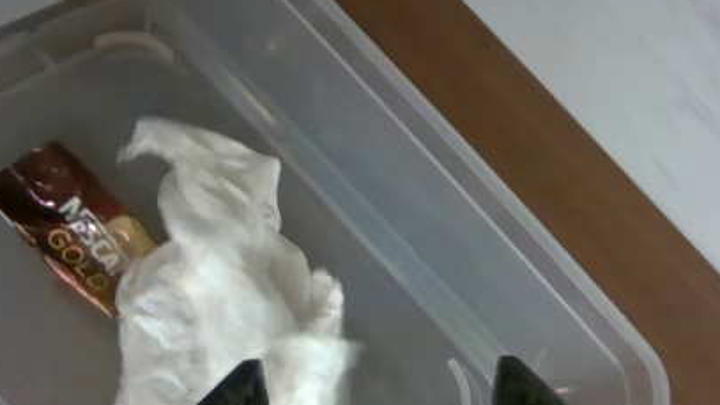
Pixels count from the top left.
Compared with the jaws, is the white tissue near (225, 301) on the left or the right?
Left
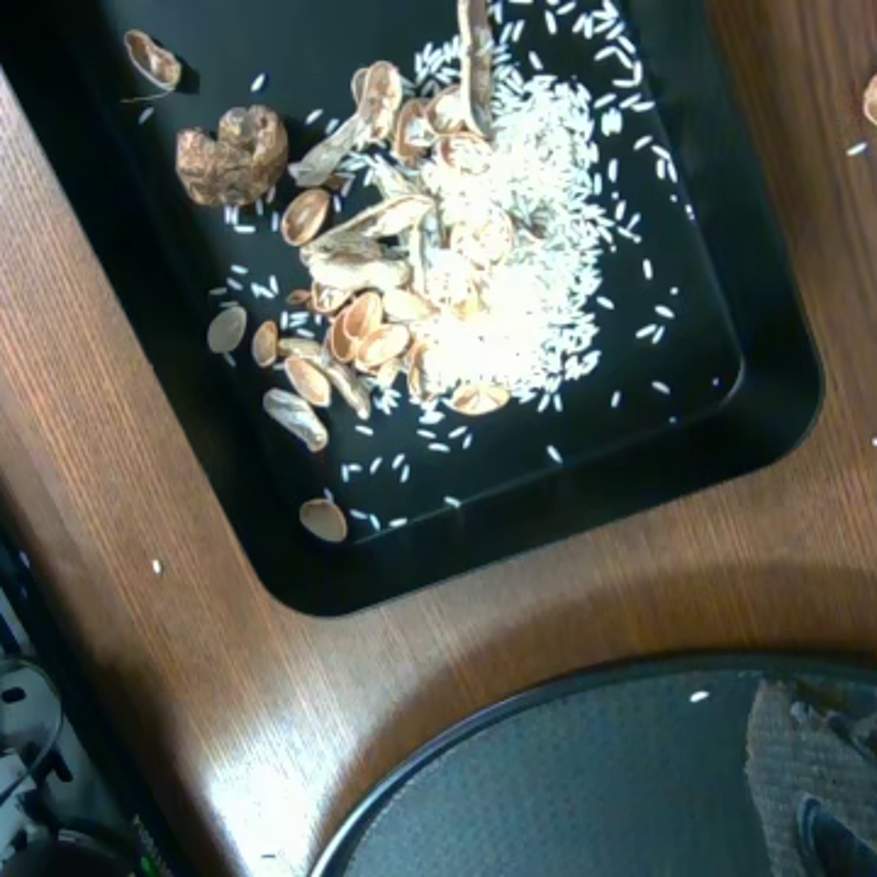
Compared with the jaws, is the shallow black tray near (663, 447) on the left or the right?
Right
